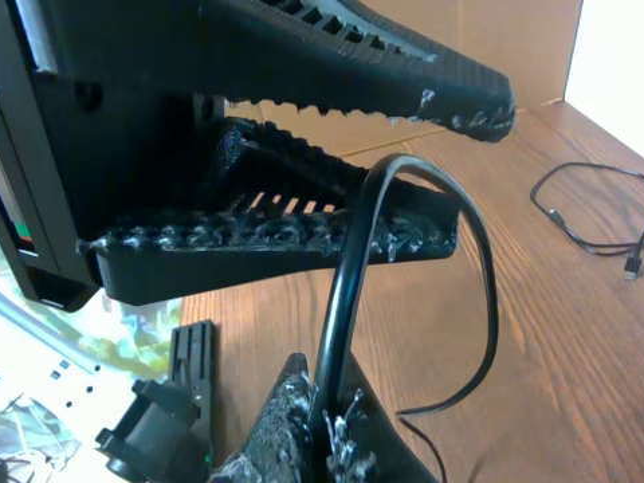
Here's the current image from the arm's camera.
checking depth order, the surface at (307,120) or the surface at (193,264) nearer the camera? surface at (193,264)
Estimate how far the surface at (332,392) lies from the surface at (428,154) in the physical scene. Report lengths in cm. 82.2
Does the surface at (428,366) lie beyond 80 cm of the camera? no
